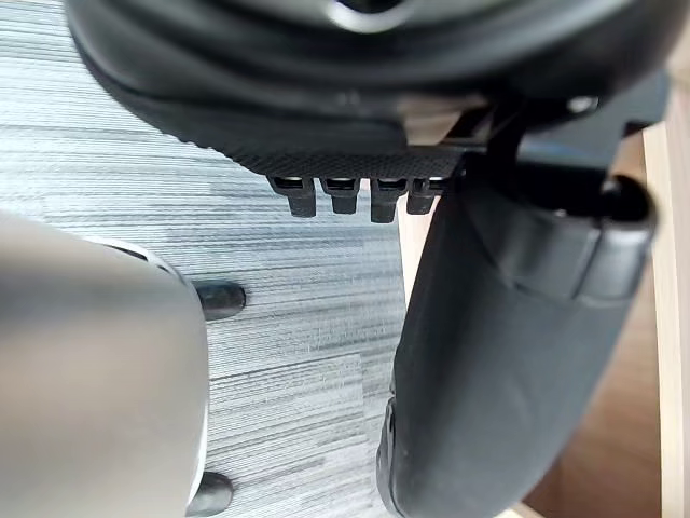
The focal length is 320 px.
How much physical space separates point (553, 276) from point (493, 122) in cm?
2.6

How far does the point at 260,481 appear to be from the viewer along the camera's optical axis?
0.571 meters

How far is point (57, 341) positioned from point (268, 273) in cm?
50.6

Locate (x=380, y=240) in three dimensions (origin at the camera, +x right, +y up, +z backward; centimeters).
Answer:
(4.3, 7.2, -68.0)

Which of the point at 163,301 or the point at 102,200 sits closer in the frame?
the point at 163,301

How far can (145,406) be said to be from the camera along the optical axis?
11.1 centimetres

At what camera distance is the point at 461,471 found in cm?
6.5

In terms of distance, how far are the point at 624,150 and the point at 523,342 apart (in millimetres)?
441

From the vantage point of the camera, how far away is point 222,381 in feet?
1.807

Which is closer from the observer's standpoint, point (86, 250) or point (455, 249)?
point (455, 249)

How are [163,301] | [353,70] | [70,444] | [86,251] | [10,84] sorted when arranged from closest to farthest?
[353,70]
[70,444]
[86,251]
[163,301]
[10,84]

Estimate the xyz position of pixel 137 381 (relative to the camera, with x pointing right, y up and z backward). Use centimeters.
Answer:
(-7.6, -3.7, -11.1)

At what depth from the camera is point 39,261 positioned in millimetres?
91

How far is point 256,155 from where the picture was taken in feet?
0.223

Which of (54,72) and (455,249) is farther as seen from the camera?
(54,72)

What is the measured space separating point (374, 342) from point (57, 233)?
0.597 m

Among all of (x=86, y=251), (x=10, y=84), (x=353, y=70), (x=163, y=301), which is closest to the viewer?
(x=353, y=70)

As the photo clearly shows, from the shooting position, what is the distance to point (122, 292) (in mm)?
114

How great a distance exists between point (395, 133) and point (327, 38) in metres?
0.019

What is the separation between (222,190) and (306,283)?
21.9 centimetres

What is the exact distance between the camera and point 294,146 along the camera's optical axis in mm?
62

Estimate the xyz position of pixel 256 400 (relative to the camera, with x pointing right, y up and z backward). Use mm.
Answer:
(-184, -224, -573)

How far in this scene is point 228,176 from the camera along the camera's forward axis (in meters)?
0.566
